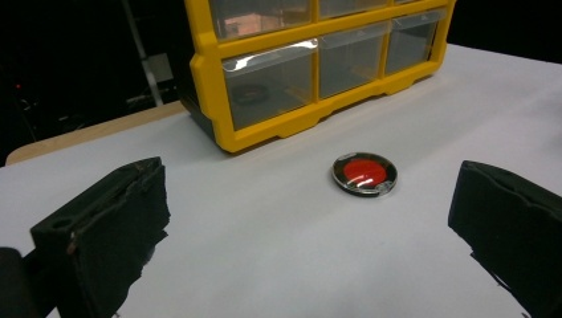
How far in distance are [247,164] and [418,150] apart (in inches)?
7.42

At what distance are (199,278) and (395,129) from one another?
27.8 centimetres

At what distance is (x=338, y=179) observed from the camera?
27.4cm

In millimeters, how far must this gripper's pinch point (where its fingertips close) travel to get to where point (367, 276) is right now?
126

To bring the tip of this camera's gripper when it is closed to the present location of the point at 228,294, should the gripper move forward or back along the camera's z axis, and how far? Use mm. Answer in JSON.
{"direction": "forward", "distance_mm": 84}

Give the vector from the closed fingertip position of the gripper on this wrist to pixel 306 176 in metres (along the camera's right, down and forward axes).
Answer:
(0.016, 0.010, 0.178)

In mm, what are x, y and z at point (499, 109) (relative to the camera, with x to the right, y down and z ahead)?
(290, -67, 380)

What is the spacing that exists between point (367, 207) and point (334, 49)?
0.199 m

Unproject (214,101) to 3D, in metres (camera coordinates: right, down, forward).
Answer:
(-0.065, -0.056, 0.278)

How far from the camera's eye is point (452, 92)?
1.405ft

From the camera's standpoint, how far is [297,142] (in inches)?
13.52

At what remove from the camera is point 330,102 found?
37.3 cm

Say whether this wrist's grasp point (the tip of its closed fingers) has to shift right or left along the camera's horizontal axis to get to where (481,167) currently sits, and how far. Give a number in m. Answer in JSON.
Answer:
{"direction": "right", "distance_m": 0.046}

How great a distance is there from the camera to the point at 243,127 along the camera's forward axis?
1.071ft

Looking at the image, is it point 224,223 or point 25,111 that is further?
point 25,111

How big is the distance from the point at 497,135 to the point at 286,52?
260 millimetres

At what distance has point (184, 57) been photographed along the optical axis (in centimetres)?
29.9

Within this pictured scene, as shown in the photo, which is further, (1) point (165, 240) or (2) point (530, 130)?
(2) point (530, 130)

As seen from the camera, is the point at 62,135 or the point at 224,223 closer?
the point at 224,223

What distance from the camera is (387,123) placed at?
0.366 metres

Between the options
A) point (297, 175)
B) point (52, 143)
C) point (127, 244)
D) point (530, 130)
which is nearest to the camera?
point (127, 244)

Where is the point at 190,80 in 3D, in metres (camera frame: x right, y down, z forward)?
(-0.101, -0.088, 0.319)

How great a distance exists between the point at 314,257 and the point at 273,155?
13.8 centimetres

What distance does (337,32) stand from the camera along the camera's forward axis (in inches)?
12.95

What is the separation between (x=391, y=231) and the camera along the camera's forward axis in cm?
23.1

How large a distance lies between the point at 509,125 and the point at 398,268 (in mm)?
269

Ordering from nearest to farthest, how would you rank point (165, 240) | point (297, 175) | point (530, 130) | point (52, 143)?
point (165, 240), point (297, 175), point (530, 130), point (52, 143)
